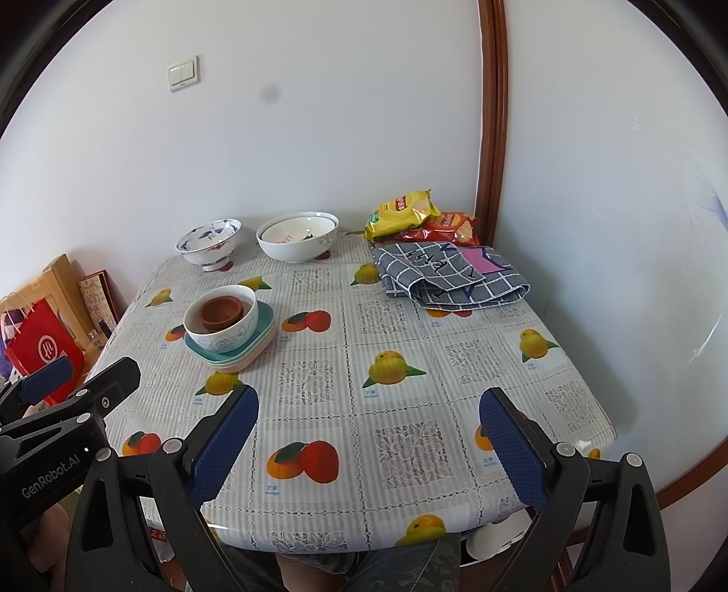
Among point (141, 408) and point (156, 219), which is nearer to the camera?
point (141, 408)

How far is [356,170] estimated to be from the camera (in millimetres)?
670

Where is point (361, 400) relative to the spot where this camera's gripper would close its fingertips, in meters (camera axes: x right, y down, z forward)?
(-0.012, 0.078, 0.214)

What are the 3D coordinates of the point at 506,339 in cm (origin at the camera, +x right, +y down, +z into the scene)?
(22.4, 4.8, 42.1)

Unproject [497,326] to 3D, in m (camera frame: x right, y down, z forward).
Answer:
(0.219, 0.027, 0.443)

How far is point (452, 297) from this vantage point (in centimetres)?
47.7

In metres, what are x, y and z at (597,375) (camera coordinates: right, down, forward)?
(0.463, 0.132, 0.420)

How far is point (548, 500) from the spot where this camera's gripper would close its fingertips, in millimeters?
93

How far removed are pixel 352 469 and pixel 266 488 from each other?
0.328 ft

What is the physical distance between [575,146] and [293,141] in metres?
0.65

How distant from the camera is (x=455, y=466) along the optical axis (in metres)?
0.27

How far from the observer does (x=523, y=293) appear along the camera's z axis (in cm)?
45.7

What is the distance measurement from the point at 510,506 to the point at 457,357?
22.7 cm

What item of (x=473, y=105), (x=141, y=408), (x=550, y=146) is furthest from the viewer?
(x=473, y=105)

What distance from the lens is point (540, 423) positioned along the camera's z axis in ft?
0.97

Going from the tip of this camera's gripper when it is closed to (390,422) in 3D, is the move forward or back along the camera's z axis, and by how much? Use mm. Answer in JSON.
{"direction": "forward", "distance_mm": 191}

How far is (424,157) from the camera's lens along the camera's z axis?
26.47 inches

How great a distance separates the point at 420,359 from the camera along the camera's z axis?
0.40 m

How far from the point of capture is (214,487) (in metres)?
0.07

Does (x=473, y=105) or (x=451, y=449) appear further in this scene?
(x=473, y=105)

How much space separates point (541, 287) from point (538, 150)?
33.7 centimetres

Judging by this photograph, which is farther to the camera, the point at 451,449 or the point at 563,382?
the point at 563,382

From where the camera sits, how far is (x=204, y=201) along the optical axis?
63.4 cm

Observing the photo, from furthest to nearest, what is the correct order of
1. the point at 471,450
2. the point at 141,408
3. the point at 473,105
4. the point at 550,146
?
the point at 473,105 > the point at 550,146 > the point at 141,408 > the point at 471,450

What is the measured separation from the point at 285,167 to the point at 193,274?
359 mm

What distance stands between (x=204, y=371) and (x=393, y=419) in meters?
0.29

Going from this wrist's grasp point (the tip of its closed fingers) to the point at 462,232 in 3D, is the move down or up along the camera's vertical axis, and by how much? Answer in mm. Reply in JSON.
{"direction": "up", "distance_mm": 213}
